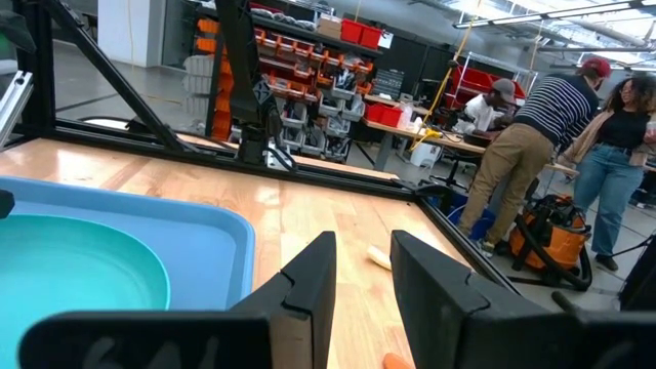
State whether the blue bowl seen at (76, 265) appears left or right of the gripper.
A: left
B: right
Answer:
A
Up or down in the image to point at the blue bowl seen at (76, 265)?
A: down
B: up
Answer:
A
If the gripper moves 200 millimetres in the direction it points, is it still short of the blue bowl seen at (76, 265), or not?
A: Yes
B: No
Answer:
B
